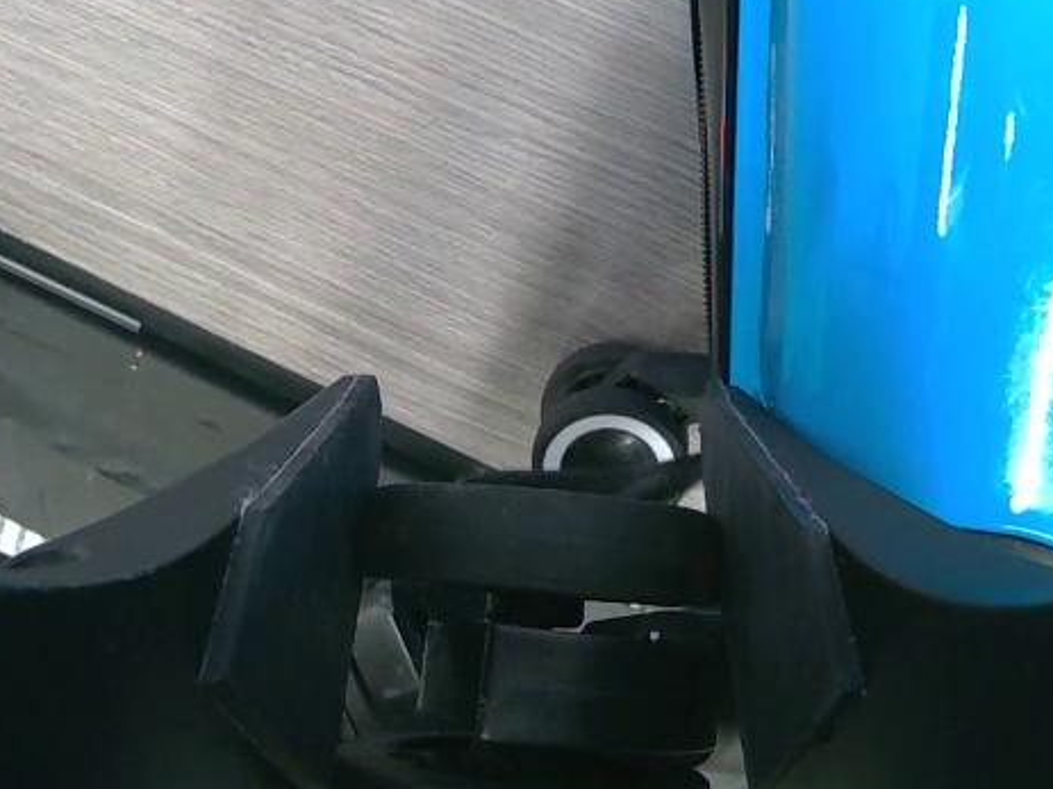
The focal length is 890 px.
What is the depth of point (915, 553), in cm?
7.9
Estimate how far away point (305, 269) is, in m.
0.354
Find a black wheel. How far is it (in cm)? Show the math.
Position in the image: (594, 428)
Edges: (542, 427), (685, 427)
Apparent span = 685 - 542 = 143 px
Real span ≈ 4.9 cm
Depth = focal length · real span / apparent span = 890 · 4.9 / 143 = 30.5 cm
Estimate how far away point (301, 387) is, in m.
0.364
